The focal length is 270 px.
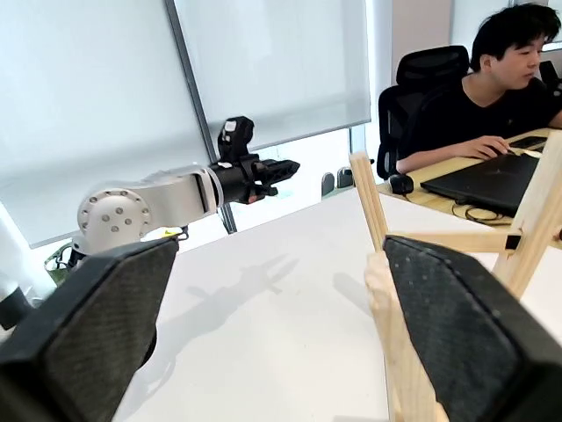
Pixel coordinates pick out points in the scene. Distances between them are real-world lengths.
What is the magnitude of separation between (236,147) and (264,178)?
59 millimetres

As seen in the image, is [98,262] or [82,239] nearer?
[98,262]

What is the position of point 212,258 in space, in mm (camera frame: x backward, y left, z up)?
(-609, 156, -71)

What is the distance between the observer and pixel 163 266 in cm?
8.7

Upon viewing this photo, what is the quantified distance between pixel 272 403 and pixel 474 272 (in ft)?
1.013

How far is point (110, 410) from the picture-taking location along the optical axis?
0.204ft

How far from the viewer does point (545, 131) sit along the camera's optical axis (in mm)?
1008

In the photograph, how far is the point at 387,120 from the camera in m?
1.483

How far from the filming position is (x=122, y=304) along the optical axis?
0.219 feet

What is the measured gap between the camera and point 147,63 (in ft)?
4.119

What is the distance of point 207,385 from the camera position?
1.103ft

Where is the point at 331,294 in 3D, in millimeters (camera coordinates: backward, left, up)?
(-440, -84, -111)

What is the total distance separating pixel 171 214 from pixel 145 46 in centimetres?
132.5

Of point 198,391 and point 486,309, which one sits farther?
point 198,391

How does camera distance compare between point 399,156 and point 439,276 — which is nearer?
point 439,276

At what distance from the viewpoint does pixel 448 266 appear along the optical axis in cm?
6.6

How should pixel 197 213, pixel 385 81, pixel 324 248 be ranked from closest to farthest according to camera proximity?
pixel 197 213 → pixel 324 248 → pixel 385 81

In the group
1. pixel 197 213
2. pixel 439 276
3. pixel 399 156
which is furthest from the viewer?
pixel 399 156

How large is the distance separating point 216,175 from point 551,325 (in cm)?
45.5

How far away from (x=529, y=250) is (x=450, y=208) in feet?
1.646

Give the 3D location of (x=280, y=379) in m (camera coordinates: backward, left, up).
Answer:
(-0.325, 0.000, -0.186)

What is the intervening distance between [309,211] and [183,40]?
1.152 m

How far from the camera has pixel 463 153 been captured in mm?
931
